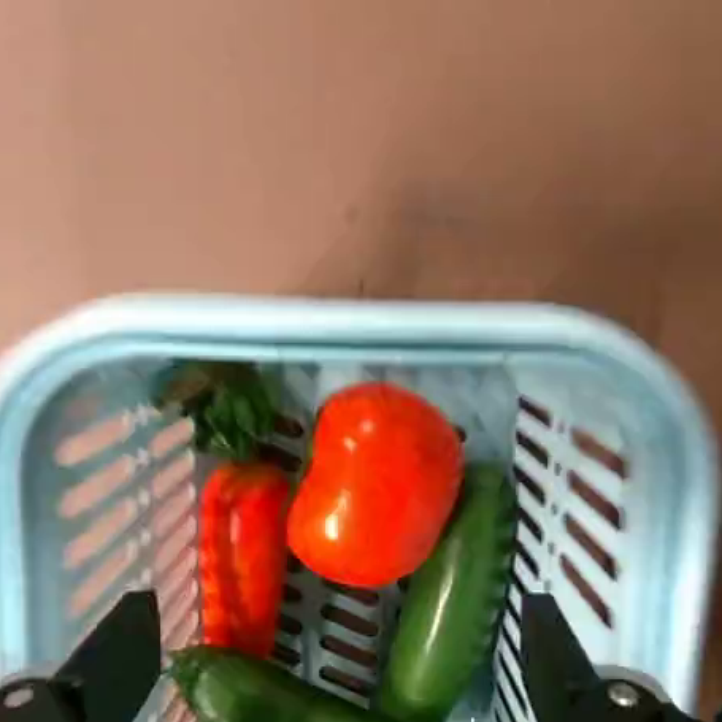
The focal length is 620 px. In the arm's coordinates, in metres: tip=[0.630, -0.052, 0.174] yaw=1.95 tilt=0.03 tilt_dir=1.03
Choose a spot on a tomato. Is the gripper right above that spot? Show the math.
Tomato: at (378, 492)
Spot straight below the gripper: (353, 499)
Offset right in the picture ≈ 0.009 m
Offset up in the picture ≈ 0.002 m
Picture right, in the arm's axes = (cos(yaw), sin(yaw)) = (cos(1.95), sin(1.95)) = (-0.370, 0.929)
Picture up, in the arm's axes = (-sin(yaw), cos(yaw)) = (-0.929, -0.370)
Move = offset right × picture right + offset up × picture up = 0.009 × (-0.370, 0.929) + 0.002 × (-0.929, -0.370) = (-0.005, 0.008) m
New position = tip + move = (0.630, -0.052) + (-0.005, 0.008) = (0.625, -0.044) m
Length of the move = √((-0.005)² + 0.008²) = 0.009 m
Lined up (within 0.02 m)? 0.009 < 0.02, so yes
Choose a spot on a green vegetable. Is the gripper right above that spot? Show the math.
Green vegetable: at (459, 587)
Spot straight below the gripper: (353, 499)
Offset right in the picture ≈ 0.046 m
Offset up in the picture ≈ -0.057 m
Picture right, in the arm's axes = (cos(yaw), sin(yaw)) = (cos(1.95), sin(1.95)) = (-0.370, 0.929)
Picture up, in the arm's axes = (-sin(yaw), cos(yaw)) = (-0.929, -0.370)
Move = offset right × picture right + offset up × picture up = 0.046 × (-0.370, 0.929) + (-0.057) × (-0.929, -0.370) = (0.036, 0.064) m
New position = tip + move = (0.630, -0.052) + (0.036, 0.064) = (0.666, 0.012) m
Length of the move = √(0.036² + 0.064²) = 0.073 m
Lined up (within 0.02 m)? 0.073 ≥ 0.02, so no
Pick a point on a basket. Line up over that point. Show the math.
Basket: at (81, 476)
Spot straight below the gripper: (353, 499)
Offset right in the picture ≈ -0.086 m
Offset up in the picture ≈ 0.020 m
Picture right, in the arm's axes = (cos(yaw), sin(yaw)) = (cos(1.95), sin(1.95)) = (-0.370, 0.929)
Picture up, in the arm's axes = (-sin(yaw), cos(yaw)) = (-0.929, -0.370)
Move = offset right × picture right + offset up × picture up = -0.086 × (-0.370, 0.929) + 0.020 × (-0.929, -0.370) = (0.013, -0.087) m
New position = tip + move = (0.630, -0.052) + (0.013, -0.087) = (0.643, -0.139) m
Length of the move = √(0.013² + (-0.087)²) = 0.088 m
Lined up before moving (within 0.02 m)? 0.088 ≥ 0.02, so no
